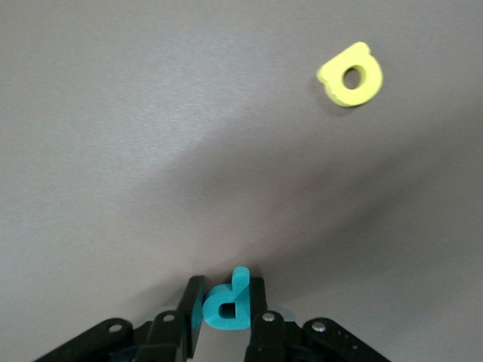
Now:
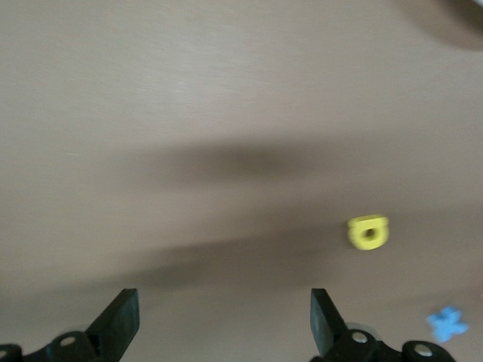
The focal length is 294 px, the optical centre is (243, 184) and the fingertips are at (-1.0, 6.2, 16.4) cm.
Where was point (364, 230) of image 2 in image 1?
[342, 73]
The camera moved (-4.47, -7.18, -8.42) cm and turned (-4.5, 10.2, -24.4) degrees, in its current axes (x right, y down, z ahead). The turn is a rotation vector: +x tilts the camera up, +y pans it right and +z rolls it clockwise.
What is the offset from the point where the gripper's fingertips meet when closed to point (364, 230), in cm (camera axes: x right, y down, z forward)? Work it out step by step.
Same point in image 1: (342, 73)
Lens distortion: small
Corrected for the turn = (342, 73) rotated by (4.5, -10.2, 24.4) degrees = (330, 93)
Disparity in y = 93 - 230 = -137 px
Pixels from centre = 93 - 184 = -91 px
Depth = (focal length * move down - pixels from centre * move ahead) / disparity = (294 * (-7.18) - (-91) * (-8.42)) / (-137) = (-2110.92 - 766.22) / (-137) = -2877.14 / (-137) = 21.0 cm
Right of the camera = (x - centre x) * depth / focal length = (364 - 243) * 21.0 / 294 = 8.6 cm
Down from the camera = (y - centre y) * depth / focal length = (230 - 184) * 21.0 / 294 = 3.3 cm
From the fingertips = (right, down, depth) - fingertips = (8.6, 3.3, 21.0) - (-1.0, 6.2, 16.4) = (9.6, -2.9, 4.6) cm
Between the fingers? no
